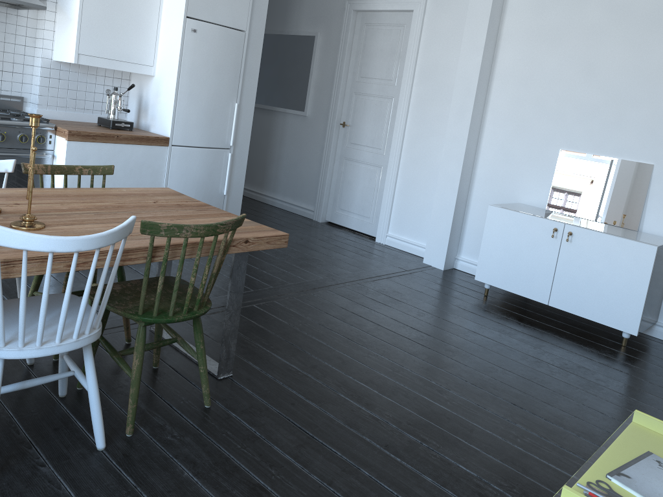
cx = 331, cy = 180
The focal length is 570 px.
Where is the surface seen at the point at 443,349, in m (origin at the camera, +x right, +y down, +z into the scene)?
(0.66, 0.99, 3.36)

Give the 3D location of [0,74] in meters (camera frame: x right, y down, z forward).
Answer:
(-2.47, -0.79, 4.25)

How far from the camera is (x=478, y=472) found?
2199mm

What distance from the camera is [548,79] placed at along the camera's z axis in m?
4.72

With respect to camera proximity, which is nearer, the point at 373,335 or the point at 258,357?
the point at 258,357

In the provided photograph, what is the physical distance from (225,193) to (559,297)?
277 cm

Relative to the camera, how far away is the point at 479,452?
235 centimetres

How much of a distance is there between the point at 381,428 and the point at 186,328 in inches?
49.0

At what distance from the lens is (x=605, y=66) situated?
174 inches

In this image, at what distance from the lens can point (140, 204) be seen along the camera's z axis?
271 cm

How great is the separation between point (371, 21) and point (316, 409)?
4.49m

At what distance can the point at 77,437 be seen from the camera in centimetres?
205

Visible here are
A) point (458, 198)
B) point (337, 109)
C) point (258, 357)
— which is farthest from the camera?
point (337, 109)

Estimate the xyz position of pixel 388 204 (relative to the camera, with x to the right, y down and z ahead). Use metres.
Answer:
(0.57, 0.24, 5.78)

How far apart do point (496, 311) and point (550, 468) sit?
1946 mm

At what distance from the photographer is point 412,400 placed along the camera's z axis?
269cm

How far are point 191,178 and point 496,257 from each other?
251 cm

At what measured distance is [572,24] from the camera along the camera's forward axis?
15.1 ft

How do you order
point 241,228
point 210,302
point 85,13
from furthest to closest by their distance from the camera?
point 85,13, point 241,228, point 210,302

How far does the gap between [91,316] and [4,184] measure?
1.13 m

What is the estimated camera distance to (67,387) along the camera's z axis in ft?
7.75

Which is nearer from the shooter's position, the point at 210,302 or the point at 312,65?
the point at 210,302
